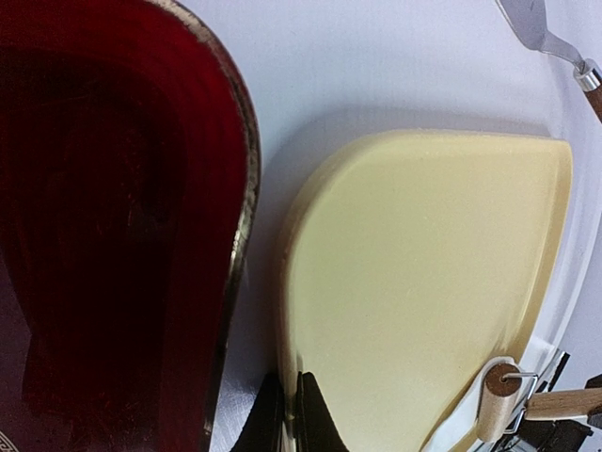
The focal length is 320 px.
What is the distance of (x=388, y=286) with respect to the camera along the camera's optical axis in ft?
0.347

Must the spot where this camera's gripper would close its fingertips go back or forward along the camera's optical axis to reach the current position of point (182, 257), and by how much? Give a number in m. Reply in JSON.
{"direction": "back", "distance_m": 0.026}

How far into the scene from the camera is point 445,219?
114mm

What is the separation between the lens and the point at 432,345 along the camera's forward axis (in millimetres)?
135

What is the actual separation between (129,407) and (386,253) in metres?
0.091

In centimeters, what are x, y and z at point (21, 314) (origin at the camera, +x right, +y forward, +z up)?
(-6.3, 5.3, -2.2)

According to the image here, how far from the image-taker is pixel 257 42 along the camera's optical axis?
6.5 centimetres

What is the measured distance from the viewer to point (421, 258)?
0.112 metres

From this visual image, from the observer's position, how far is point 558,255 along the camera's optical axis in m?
0.237

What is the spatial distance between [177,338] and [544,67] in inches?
9.07

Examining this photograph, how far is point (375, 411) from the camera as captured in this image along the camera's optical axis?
0.423 ft

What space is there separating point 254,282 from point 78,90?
0.060 m

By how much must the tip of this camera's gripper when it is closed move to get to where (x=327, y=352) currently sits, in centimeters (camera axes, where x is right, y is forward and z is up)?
(1.1, 0.6, 0.8)

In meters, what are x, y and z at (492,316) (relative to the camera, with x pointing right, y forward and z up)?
(0.125, 0.169, -0.061)

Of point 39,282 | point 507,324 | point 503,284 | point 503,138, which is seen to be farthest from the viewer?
point 507,324

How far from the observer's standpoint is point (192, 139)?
62 millimetres

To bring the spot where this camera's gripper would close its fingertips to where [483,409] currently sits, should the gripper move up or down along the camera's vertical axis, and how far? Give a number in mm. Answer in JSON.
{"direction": "down", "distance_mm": 98}

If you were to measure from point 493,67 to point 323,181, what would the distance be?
4.06 inches

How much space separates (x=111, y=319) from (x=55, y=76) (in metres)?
0.053

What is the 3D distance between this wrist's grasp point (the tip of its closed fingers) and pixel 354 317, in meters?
0.029

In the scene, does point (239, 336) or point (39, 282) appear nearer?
point (39, 282)

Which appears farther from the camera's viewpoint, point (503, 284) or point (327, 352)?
point (503, 284)

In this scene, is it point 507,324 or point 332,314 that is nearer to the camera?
point 332,314

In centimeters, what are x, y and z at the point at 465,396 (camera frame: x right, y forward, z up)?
(12.5, 18.5, -12.8)

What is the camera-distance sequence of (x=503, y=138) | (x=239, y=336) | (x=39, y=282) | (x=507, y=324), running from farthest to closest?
(x=507, y=324)
(x=503, y=138)
(x=239, y=336)
(x=39, y=282)

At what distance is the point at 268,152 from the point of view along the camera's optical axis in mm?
74

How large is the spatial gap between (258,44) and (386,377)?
0.131 m
